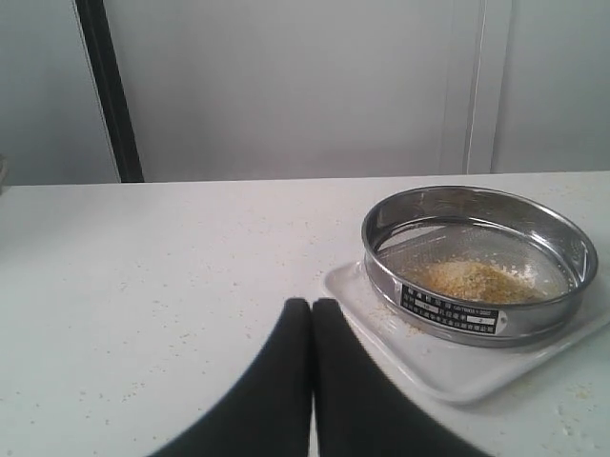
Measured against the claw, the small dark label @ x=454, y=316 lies right.
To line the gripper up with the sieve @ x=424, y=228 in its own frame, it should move 13.2 centimeters right and 13.1 centimeters down.
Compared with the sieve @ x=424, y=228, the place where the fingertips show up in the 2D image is lower.
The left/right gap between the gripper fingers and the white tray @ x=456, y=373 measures 11.3 centimeters right.
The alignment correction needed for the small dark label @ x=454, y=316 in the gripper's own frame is 11.6 centimeters right and 13.7 centimeters down.
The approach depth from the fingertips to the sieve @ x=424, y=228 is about 37.6 centimeters.
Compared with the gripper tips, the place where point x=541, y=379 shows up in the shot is lower.
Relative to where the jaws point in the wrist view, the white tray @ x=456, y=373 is 17.0 centimeters down.
